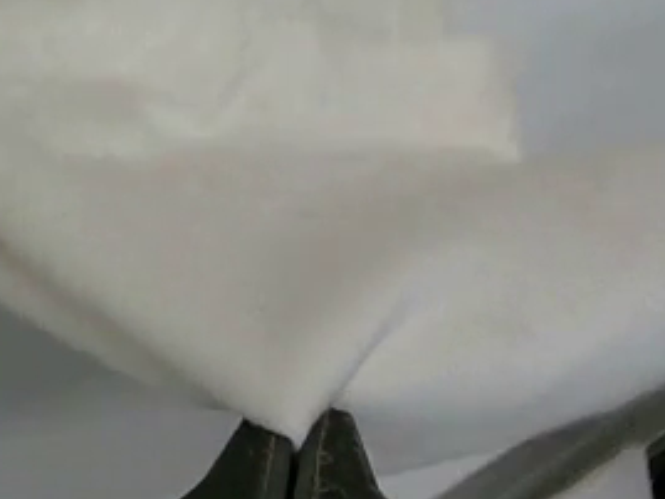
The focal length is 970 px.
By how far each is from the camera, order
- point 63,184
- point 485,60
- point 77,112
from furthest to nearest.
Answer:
point 485,60
point 77,112
point 63,184

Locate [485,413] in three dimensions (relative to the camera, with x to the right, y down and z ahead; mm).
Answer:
(30, 33, 190)

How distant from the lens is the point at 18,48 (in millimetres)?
288

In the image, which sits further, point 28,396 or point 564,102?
point 564,102

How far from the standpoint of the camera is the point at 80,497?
304mm

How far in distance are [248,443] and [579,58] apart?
36.8 centimetres

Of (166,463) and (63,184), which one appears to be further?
(166,463)

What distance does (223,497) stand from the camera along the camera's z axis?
10.2cm

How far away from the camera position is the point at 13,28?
28.7 cm

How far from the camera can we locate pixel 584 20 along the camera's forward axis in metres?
0.453

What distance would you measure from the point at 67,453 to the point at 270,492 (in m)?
0.214

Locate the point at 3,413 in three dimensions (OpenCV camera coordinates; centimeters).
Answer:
(-9.8, 4.9, 28.8)

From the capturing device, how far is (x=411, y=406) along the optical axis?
17.8cm

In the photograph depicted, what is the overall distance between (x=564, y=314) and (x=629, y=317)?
2.2 cm

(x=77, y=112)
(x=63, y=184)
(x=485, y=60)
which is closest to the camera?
(x=63, y=184)

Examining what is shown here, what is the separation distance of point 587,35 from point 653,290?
252 millimetres

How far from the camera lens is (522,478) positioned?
1.452 ft

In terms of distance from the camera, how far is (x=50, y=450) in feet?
0.974

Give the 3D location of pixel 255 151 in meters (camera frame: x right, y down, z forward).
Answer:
(-0.025, -0.032, 0.323)

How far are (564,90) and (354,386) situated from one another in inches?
12.18

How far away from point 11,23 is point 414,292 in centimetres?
16.4

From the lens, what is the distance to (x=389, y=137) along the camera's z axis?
36.9cm
